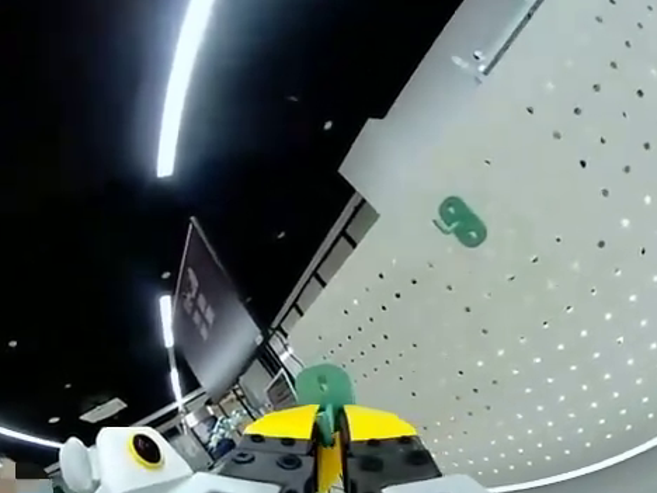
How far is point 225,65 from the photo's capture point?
66.40 inches

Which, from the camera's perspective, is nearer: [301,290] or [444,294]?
[444,294]

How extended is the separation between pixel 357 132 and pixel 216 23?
185.6cm

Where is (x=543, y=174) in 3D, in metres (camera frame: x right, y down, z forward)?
(0.151, -0.053, 0.165)

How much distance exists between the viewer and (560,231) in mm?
166

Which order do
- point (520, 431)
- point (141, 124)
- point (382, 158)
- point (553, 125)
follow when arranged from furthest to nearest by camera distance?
point (382, 158), point (141, 124), point (520, 431), point (553, 125)

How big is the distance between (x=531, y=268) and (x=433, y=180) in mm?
106

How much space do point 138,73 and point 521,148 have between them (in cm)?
203.7

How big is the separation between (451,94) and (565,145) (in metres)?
2.68

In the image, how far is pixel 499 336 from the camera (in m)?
0.22

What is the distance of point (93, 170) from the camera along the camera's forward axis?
1.58 metres

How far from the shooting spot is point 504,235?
0.651 feet

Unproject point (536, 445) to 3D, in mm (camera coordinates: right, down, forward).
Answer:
(223, 205, 201)

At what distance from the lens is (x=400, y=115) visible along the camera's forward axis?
268.6 cm

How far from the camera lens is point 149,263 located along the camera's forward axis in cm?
256.1

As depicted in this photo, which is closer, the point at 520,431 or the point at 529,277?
the point at 529,277

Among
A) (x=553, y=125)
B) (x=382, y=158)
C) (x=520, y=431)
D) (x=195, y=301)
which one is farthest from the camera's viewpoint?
(x=382, y=158)

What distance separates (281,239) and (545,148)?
3.67 m

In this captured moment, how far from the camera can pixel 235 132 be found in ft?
7.19

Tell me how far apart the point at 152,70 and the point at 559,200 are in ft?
6.78

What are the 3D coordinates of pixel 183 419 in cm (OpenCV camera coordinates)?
(-291.8, 339.8, 467.8)

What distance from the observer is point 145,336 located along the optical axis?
3.28 metres

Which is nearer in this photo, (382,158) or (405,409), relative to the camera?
(405,409)
